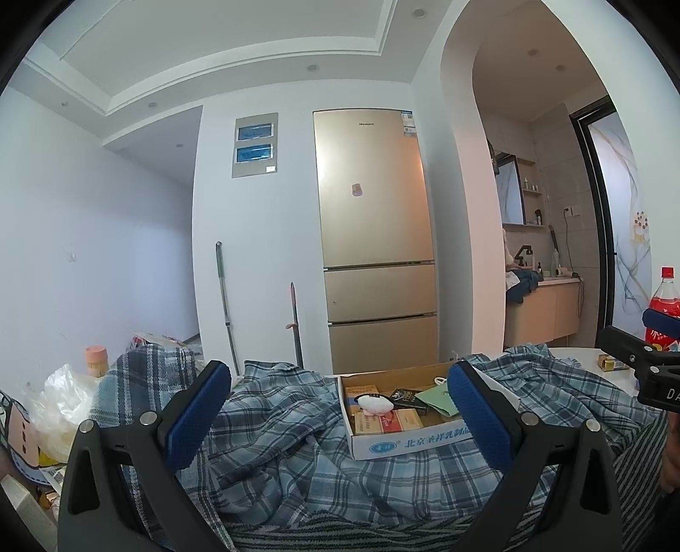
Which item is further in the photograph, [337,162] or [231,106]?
[231,106]

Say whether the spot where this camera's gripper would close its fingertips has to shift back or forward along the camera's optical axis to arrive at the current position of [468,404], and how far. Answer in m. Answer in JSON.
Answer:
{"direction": "back", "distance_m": 0.044}

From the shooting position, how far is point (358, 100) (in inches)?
64.40

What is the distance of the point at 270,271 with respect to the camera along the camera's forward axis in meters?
1.679

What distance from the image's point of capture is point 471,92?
1.199 m

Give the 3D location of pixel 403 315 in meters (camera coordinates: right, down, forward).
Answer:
(0.302, 0.136, 1.200)

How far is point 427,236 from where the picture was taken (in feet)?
3.888

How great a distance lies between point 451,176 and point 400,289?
0.808 meters

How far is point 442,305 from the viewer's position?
1.701 metres

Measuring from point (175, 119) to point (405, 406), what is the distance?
8.808ft

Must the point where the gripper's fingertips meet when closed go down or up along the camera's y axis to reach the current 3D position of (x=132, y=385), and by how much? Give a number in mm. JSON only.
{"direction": "down", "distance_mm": 32}

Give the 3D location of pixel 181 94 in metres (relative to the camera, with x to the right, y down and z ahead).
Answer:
(-1.303, -1.575, 1.406)

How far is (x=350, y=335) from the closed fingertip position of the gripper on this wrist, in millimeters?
1084

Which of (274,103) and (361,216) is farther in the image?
(274,103)

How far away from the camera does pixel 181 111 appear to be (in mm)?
1567

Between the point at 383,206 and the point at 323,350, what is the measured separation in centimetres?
102.5

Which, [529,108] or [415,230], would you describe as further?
[529,108]

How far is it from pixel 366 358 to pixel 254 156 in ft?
4.982

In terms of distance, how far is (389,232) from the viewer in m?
1.175

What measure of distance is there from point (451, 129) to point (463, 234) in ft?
2.141

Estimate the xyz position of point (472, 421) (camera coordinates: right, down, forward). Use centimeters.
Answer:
(5.1, 5.1, 8.1)

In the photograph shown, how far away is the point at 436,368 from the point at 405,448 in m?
0.219

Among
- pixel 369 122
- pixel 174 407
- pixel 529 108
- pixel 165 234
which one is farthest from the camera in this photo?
pixel 165 234

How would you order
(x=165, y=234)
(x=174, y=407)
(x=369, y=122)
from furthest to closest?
(x=165, y=234), (x=369, y=122), (x=174, y=407)

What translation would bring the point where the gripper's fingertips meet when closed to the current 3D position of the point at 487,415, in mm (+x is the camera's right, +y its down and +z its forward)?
(51, 10, -59)

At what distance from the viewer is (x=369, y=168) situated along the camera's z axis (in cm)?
115.2

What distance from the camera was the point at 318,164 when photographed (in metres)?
1.143
